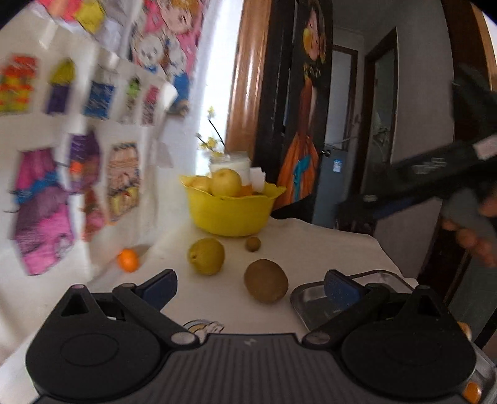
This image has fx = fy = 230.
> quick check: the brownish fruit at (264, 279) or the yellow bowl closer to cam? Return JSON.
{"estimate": "brownish fruit"}
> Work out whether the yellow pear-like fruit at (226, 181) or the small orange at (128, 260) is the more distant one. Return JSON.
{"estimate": "yellow pear-like fruit"}
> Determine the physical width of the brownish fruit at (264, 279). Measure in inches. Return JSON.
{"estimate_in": 2.0}
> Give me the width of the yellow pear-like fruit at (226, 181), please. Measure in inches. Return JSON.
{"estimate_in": 2.0}
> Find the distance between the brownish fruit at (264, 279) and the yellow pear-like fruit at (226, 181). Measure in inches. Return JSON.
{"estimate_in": 6.8}
